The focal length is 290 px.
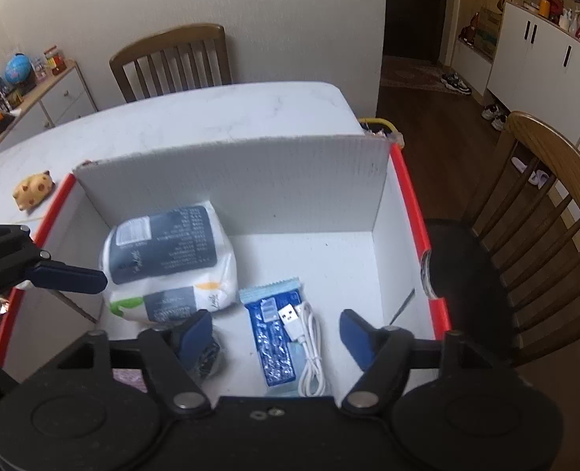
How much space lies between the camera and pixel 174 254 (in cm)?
22.3

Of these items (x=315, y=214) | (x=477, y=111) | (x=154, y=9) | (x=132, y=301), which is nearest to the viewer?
(x=132, y=301)

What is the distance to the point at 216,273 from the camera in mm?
237

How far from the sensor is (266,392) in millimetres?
196

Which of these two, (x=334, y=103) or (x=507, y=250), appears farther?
(x=507, y=250)

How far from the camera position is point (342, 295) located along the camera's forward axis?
0.249 metres

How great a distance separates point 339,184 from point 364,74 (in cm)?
109.8

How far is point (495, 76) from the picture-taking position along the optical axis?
5.231 ft

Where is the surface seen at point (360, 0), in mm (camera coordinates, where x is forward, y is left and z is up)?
(814, -274, 878)

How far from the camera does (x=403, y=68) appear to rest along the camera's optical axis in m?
2.211

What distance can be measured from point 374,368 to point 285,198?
0.636ft

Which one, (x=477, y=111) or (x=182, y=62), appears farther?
(x=477, y=111)

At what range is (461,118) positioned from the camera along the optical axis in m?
1.782

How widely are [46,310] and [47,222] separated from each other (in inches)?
2.84

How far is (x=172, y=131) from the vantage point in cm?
42.3

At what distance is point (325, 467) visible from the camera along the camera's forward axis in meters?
0.036

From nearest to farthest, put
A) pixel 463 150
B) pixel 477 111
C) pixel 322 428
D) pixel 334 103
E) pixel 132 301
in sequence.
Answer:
pixel 322 428
pixel 132 301
pixel 334 103
pixel 463 150
pixel 477 111

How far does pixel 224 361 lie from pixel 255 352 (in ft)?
0.088

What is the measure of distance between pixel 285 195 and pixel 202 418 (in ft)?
0.694

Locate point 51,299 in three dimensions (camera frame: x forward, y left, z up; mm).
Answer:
(177, 194, -50)

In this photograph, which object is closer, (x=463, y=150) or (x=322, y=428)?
(x=322, y=428)

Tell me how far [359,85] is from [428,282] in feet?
3.982

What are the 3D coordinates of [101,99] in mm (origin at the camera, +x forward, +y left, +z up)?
(1058, 865, 648)
